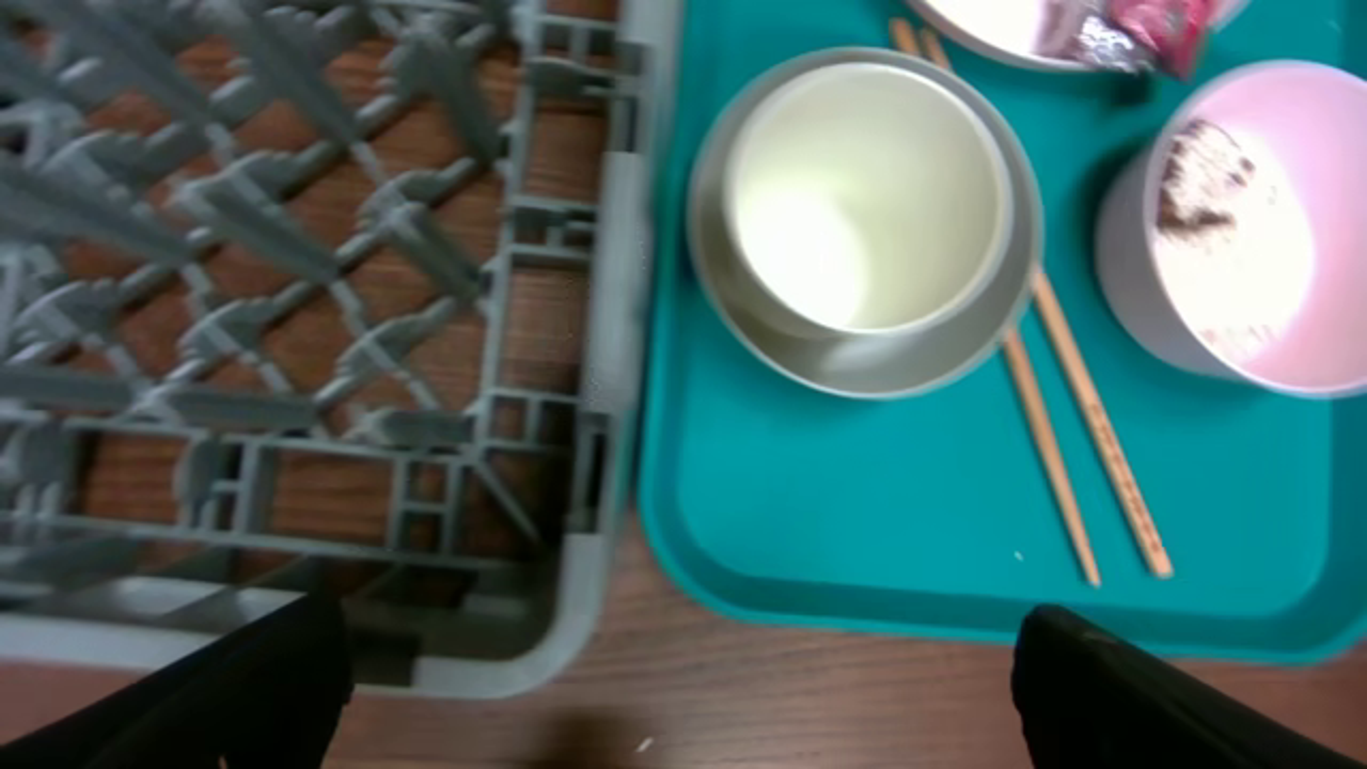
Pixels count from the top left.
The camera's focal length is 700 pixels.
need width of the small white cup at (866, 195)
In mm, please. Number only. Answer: 78
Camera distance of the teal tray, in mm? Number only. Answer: 271
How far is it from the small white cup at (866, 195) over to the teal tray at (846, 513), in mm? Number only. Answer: 129
